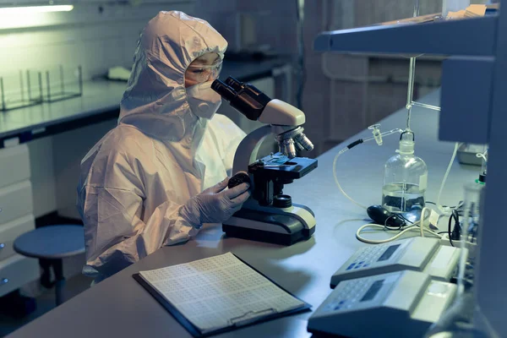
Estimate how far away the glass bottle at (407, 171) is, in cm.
174.0
